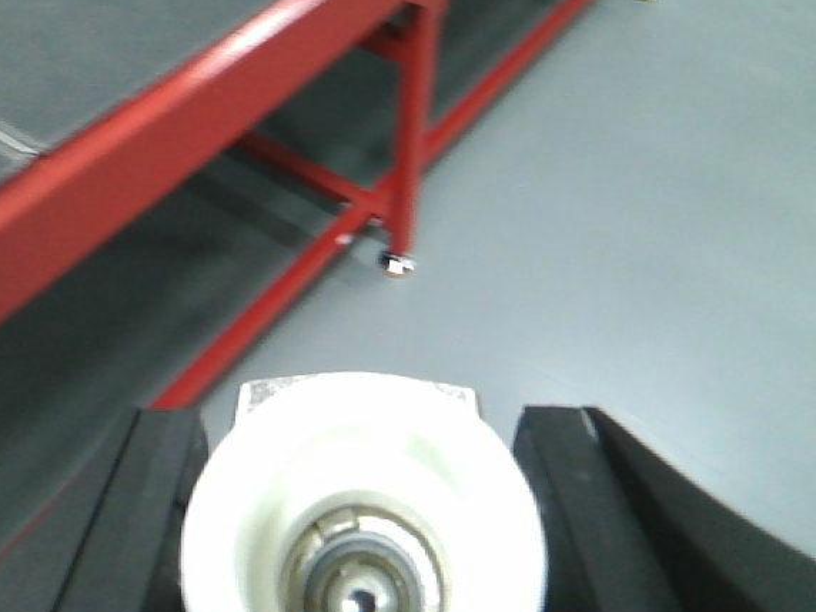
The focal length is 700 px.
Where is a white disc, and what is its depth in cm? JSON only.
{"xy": [385, 442], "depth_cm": 11.1}
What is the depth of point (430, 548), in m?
0.10
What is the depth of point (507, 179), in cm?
164.7
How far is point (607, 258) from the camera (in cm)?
148.6
